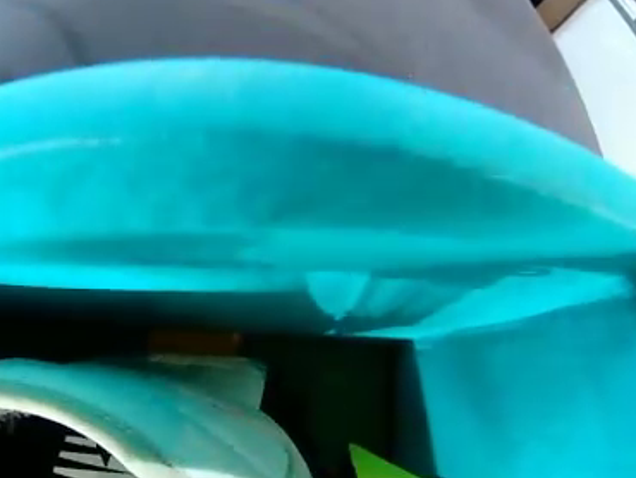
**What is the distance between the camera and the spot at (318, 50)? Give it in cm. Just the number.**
21.4

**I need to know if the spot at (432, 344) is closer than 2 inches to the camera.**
no

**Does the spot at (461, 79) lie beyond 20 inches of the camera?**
no

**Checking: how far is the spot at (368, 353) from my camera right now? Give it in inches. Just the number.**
6.0

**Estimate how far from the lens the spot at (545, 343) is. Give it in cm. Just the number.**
7.1

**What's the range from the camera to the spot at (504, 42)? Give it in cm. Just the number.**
27.4

